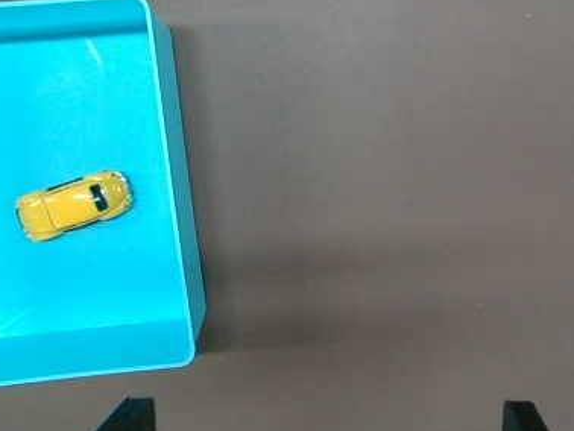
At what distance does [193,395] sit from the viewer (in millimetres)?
653

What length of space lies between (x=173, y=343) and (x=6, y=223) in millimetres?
215

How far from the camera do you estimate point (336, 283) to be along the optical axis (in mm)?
621

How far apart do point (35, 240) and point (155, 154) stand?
0.140m

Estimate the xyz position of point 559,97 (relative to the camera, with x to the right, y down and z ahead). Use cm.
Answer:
(28.1, -12.1, 57.0)

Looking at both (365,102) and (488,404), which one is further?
(488,404)

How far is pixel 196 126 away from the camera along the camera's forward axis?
0.601 metres

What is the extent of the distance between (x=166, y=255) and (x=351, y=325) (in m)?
0.206

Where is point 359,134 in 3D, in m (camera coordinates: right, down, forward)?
(0.074, -0.083, 0.591)

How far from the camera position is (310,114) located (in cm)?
59.1

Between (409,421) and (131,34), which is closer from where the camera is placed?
(131,34)

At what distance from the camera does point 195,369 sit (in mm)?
648

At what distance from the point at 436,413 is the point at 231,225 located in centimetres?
30.5

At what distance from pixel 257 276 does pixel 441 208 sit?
0.669 ft

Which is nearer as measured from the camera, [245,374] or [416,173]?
[416,173]

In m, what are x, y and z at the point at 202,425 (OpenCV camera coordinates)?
(-0.088, 0.225, 0.659)

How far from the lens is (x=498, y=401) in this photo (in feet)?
2.083

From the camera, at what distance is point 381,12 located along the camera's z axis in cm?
56.8

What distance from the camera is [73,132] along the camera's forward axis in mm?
612

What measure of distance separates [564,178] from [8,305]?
59.1 cm

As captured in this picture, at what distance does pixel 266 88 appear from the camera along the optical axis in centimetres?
58.9
